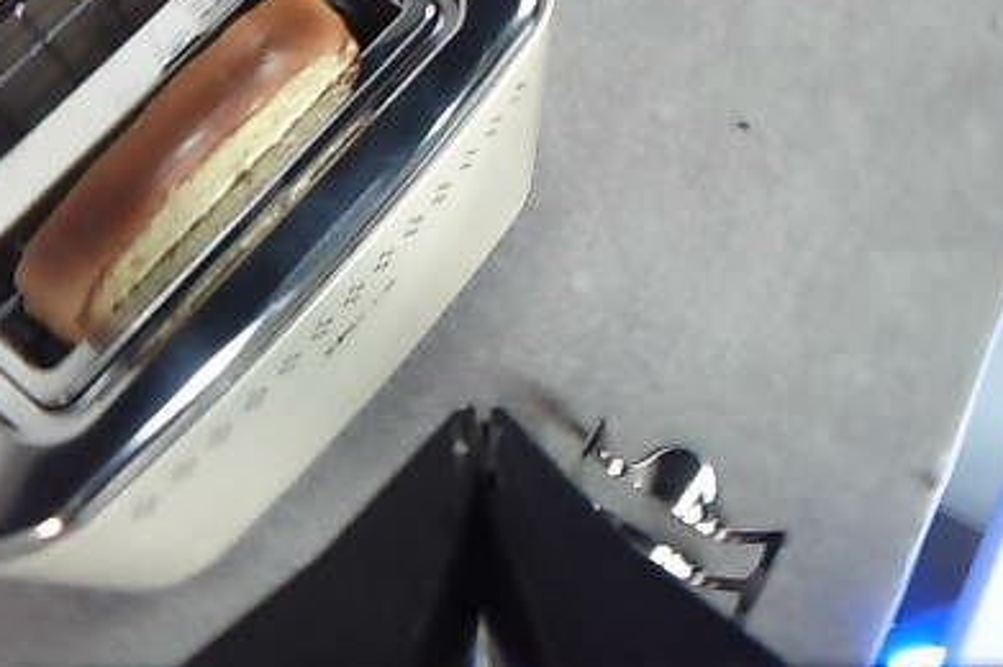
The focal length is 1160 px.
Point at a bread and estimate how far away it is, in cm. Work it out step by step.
Position in the image: (191, 185)
Endpoints: (34, 315), (335, 14)
Size in pixels = sqrt((335 - 34)**2 + (315 - 14)**2) = 426 px
Actual size ~ 10.4 cm
Depth = focal length * actual size / size in pixels = 1160 * 10.4 / 426 = 28.3 cm
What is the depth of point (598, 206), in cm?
50.5
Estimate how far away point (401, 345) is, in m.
0.441
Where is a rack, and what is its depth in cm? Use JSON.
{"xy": [678, 504], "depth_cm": 46.3}
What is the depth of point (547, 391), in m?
0.477
